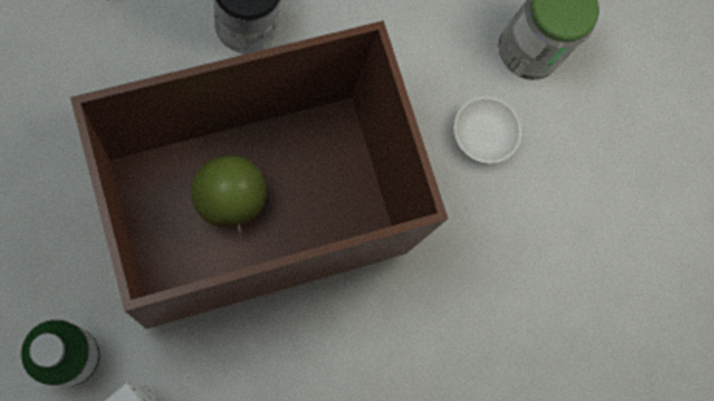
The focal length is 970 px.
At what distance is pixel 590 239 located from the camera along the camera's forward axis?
1135mm

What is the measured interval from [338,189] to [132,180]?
0.23m

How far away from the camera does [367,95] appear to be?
104.2 centimetres

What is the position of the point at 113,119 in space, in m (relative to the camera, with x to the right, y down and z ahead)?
(-0.238, -0.079, 0.946)

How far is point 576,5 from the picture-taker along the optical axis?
1043mm

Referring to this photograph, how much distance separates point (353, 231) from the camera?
1.10 m

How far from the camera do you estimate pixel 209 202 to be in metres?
1.01

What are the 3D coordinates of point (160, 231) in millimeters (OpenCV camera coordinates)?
(-218, 34, 1071)

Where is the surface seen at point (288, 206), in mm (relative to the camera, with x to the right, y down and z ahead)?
(-77, 7, 1095)

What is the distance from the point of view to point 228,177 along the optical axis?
3.318 feet

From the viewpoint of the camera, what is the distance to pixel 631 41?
3.913ft

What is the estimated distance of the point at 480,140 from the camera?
1.14 m

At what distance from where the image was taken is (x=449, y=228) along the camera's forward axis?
111.7 centimetres

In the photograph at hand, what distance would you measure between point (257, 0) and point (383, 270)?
329 millimetres
